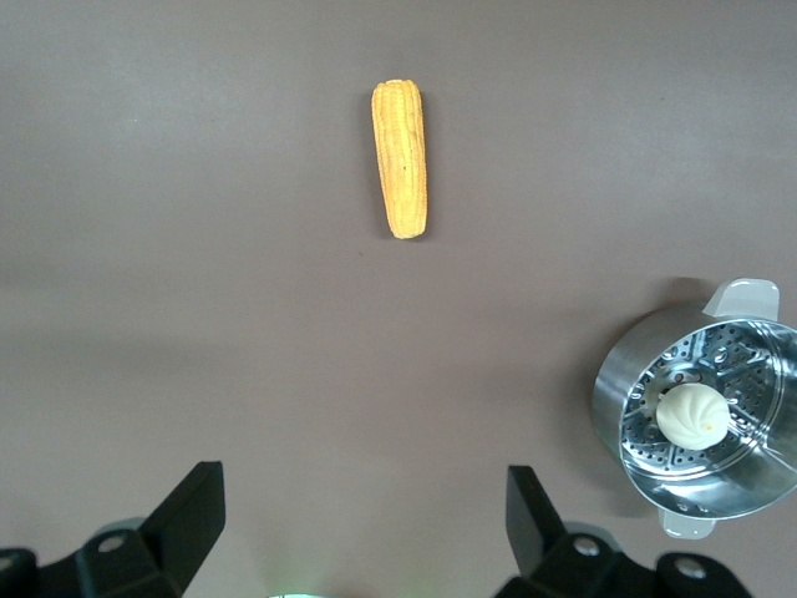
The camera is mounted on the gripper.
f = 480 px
lateral gap from the gripper to the steamer bowl at (617,399) = 10 in to the right
sideways and up-down end effector shift to the corn at (401,156) = 1 in to the right / 7 in up
end effector to the steamer bowl at (617,399) axial = 14 in
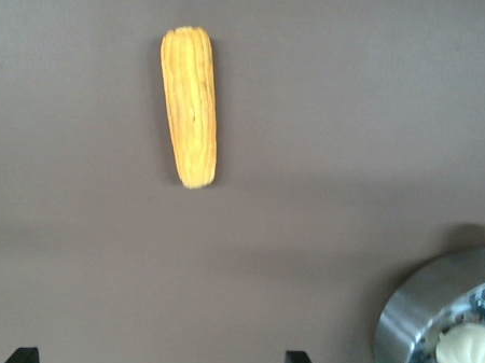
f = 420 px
lateral gap from the gripper to the steel steamer bowl at (406,337) = 10 in to the right
sideways and up-down end effector shift to the corn at (191,107) = 0 in to the right / 5 in up
end effector to the steel steamer bowl at (406,337) axial = 11 in
